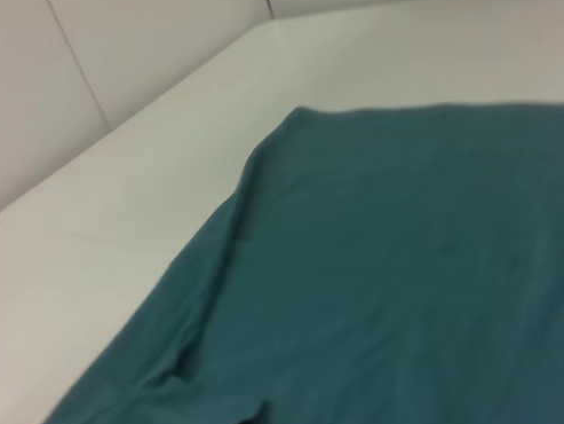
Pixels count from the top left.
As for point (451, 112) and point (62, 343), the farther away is point (451, 112).
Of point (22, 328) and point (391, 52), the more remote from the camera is point (391, 52).
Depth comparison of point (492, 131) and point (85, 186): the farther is point (85, 186).
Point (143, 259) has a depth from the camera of 24.4 inches.
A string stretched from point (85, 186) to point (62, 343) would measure 12.3 inches.
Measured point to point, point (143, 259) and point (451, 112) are 12.6 inches apart.
